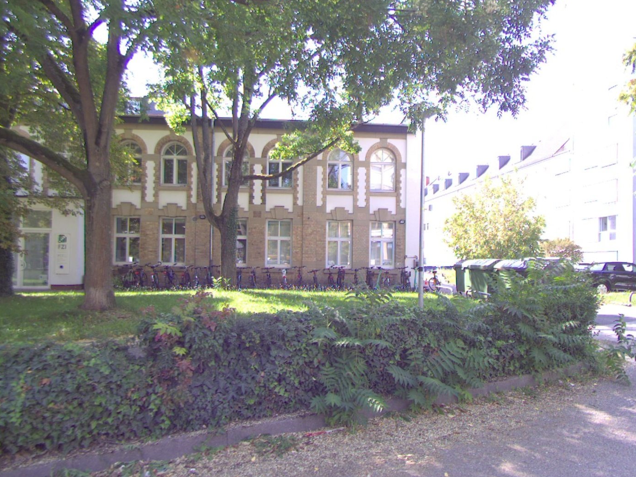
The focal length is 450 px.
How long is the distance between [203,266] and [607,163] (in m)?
39.8

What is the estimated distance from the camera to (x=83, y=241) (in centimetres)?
867

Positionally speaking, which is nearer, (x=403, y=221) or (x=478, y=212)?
(x=403, y=221)

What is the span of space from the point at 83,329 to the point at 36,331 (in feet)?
2.01

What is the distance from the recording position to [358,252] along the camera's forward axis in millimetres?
21826

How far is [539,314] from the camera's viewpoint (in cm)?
546

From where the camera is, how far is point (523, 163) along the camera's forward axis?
53039 millimetres

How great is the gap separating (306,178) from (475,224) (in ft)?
65.8

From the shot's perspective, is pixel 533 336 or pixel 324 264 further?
pixel 324 264

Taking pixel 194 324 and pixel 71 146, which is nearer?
pixel 194 324

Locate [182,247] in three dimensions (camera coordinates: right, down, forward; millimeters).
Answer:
(-6382, 420, 21604)

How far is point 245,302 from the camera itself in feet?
37.8

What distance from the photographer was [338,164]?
22.2 metres

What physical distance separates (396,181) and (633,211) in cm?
2788

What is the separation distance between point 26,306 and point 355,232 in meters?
14.8

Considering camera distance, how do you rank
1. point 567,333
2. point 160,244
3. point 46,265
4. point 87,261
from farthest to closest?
point 160,244 → point 46,265 → point 87,261 → point 567,333

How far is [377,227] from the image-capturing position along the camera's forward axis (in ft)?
74.4

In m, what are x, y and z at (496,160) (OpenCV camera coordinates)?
(24.13, -10.14, 60.66)

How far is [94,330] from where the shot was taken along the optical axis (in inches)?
280

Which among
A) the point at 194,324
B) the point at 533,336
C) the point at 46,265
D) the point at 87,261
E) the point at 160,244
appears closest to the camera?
the point at 533,336

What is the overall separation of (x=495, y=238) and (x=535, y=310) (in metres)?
32.0

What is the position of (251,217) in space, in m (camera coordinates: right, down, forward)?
(-3.12, -0.95, 21.65)

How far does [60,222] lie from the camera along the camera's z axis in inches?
757
